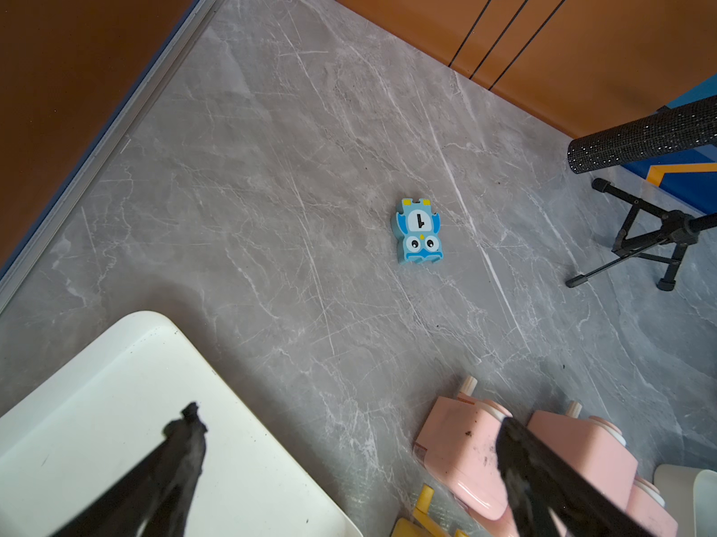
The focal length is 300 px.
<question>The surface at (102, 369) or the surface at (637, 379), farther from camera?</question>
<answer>surface at (637, 379)</answer>
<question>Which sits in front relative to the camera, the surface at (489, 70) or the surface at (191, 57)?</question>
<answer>surface at (191, 57)</answer>
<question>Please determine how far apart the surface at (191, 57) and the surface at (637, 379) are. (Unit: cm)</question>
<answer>66.1</answer>
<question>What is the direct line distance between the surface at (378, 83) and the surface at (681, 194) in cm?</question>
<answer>54.2</answer>
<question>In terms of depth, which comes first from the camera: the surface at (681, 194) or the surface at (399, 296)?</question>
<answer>surface at (399, 296)</answer>
